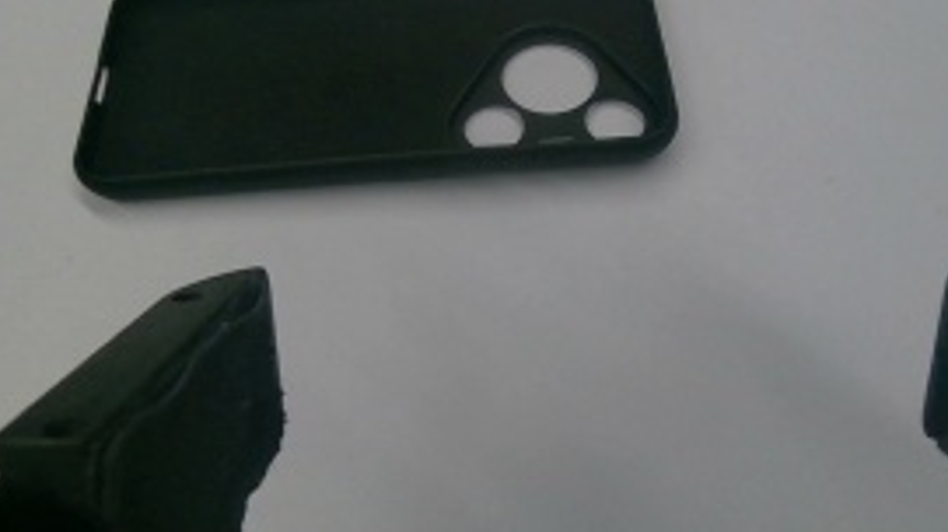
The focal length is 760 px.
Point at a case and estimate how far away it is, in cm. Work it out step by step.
Position in the image: (323, 68)
Endpoints: (90, 92), (662, 51)
Size in the image = sqrt((662 - 90)^2 + (92 - 51)^2) = 573 px
Actual size: about 17.0 cm
Depth = focal length * actual size / size in the image = 760 * 17.0 / 573 = 22.5 cm
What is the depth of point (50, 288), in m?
0.195
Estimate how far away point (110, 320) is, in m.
0.191
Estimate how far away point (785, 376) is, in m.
0.186
